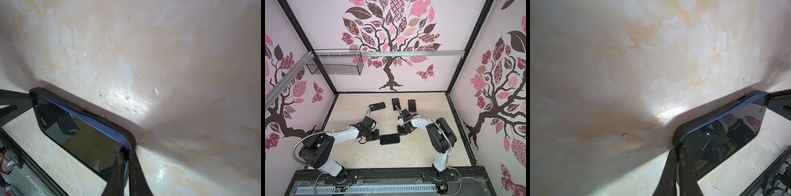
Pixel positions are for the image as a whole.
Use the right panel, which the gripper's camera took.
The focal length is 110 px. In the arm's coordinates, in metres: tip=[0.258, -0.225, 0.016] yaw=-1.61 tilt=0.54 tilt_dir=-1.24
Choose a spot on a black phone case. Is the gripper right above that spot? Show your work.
Black phone case: pixel (713, 116)
Where the gripper would land: (670, 148)
Error right in the image: about 0.046 m
Error up in the image: about 0.023 m
Image right, in the arm's axes = (cos(yaw), sin(yaw)) = (cos(-1.61), sin(-1.61)) = (-0.039, -0.999)
Image up, in the arm's axes = (-sin(yaw), cos(yaw)) = (0.999, -0.039)
Move = error right * image right + error up * image up = 0.046 * (-0.039, -0.999) + 0.023 * (0.999, -0.039) = (0.021, -0.047) m
Goal = tip + move = (0.258, -0.225) + (0.021, -0.047) = (0.279, -0.272) m
Length of the move = sqrt(0.021^2 + (-0.047)^2) = 0.051 m
Lined up (within 0.02 m)? 0.051 >= 0.02, so no
